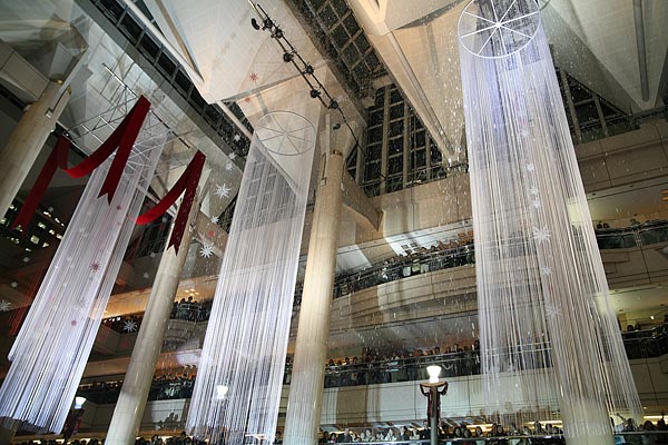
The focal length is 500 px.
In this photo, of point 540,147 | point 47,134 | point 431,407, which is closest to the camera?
point 431,407

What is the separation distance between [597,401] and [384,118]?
16207mm

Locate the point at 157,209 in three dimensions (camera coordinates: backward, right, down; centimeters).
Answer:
(-1359, -481, -35)

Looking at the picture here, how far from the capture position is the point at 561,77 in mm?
18922

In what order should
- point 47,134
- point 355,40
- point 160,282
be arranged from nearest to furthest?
point 47,134
point 160,282
point 355,40

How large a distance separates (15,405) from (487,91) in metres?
11.2

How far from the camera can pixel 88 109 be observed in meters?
15.3

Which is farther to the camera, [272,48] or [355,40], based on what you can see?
[355,40]

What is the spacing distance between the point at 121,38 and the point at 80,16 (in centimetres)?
123

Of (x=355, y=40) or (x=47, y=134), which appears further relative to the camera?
(x=355, y=40)

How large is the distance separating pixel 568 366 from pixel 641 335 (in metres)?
5.61

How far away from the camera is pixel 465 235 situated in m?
16.7

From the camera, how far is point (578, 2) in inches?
499

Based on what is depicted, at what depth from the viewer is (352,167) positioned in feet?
69.0

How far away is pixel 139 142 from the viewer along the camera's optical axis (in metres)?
14.4

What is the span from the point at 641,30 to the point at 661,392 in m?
8.63

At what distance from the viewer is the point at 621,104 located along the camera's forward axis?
16.4 metres

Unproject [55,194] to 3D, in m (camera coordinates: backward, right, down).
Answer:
(-23.48, -13.13, -1.34)

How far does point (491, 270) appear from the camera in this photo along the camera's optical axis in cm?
817

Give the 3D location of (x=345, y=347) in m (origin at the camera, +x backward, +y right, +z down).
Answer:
(-18.56, 0.44, 4.66)

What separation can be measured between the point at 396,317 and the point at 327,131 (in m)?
6.16

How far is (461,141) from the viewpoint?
16266 millimetres

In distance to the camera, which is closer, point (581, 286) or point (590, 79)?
point (581, 286)
